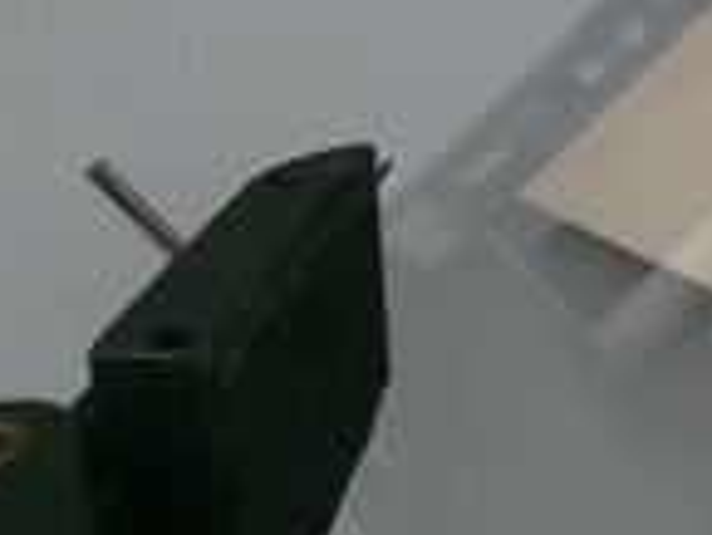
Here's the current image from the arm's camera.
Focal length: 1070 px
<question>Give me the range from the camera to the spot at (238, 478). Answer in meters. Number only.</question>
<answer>0.075</answer>
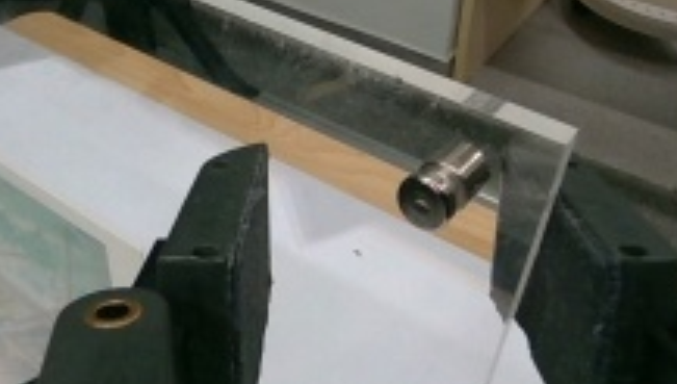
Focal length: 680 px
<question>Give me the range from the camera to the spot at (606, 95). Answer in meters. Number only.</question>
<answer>1.549</answer>
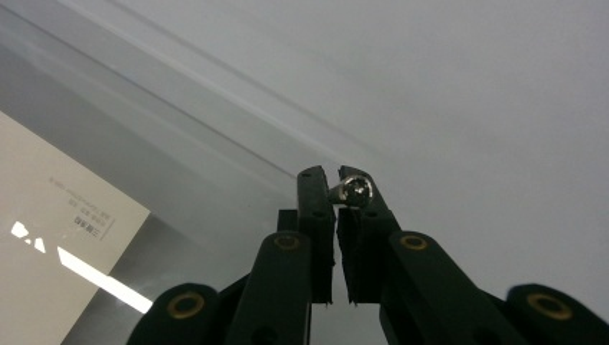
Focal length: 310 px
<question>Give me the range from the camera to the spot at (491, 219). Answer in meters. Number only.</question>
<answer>0.155</answer>
